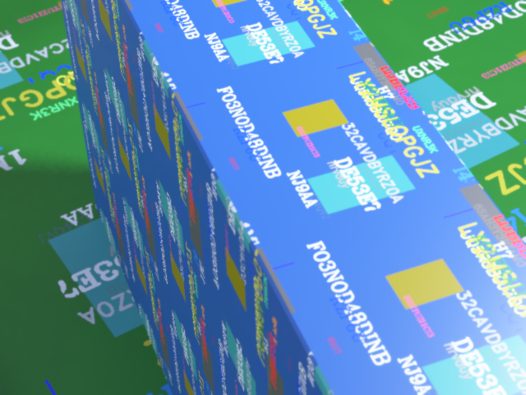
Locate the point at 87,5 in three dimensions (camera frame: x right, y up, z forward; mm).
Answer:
(-64, 70, 425)

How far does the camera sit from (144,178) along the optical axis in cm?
40.8

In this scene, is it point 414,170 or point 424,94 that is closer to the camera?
point 414,170

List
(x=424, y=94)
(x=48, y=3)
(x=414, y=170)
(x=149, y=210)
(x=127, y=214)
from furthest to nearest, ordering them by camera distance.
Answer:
1. (x=48, y=3)
2. (x=424, y=94)
3. (x=127, y=214)
4. (x=149, y=210)
5. (x=414, y=170)

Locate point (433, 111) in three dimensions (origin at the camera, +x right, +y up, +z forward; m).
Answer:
(0.091, 0.046, 0.623)

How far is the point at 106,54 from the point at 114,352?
0.15 meters

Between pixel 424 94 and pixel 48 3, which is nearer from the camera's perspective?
pixel 424 94

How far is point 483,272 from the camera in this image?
0.27 meters

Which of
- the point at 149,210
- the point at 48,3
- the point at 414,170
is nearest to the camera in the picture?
the point at 414,170

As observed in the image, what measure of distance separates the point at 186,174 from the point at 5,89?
1.115ft

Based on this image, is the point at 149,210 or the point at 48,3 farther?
the point at 48,3

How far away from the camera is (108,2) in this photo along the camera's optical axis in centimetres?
38.1

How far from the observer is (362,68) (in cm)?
32.9

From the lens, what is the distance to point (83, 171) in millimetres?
596

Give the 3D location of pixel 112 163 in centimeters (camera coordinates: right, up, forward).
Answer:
(-6.2, 1.4, 47.7)

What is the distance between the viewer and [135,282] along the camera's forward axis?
0.51 metres

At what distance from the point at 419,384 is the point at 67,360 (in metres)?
0.29

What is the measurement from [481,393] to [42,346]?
0.30 m

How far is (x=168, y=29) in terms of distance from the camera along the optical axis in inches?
13.58

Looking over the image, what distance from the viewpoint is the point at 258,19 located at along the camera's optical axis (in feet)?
1.14

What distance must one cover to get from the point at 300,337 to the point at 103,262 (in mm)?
301

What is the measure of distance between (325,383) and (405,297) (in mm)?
30

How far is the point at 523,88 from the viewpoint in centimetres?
63.6
